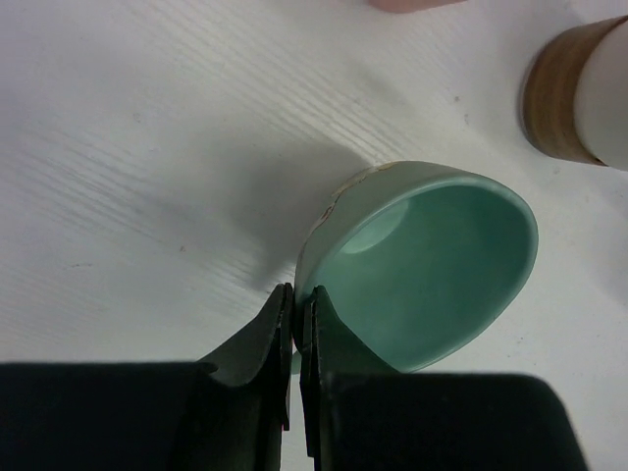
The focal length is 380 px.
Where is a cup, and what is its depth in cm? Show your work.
Position in the image: (574, 103)
Opposite edges: (574, 27), (574, 160)
Span in the image = 160 − 27 = 133 px
True span ≈ 6.5 cm
Depth = focal length × true span / span in the image = 380 × 6.5 / 133 = 18.6 cm
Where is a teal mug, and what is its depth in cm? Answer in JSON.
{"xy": [419, 250], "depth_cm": 17.3}
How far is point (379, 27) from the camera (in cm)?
17.4
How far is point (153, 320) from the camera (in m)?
0.192
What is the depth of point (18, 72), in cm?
14.5
